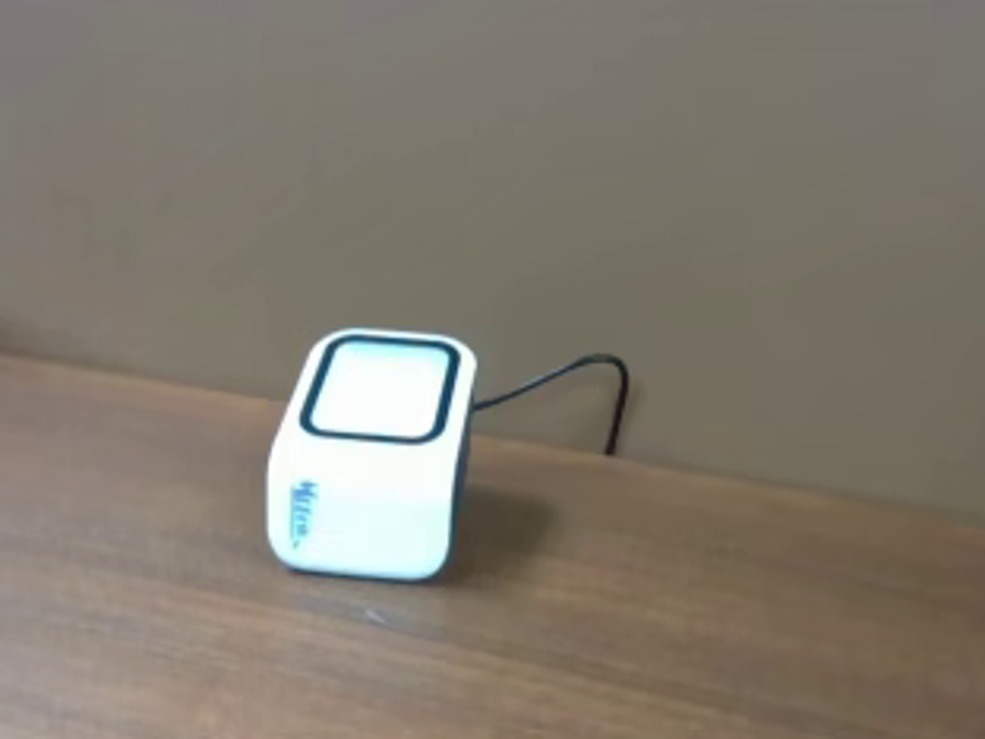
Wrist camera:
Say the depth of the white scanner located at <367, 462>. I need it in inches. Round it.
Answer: 19 in
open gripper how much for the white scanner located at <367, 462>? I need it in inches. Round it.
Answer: 4 in
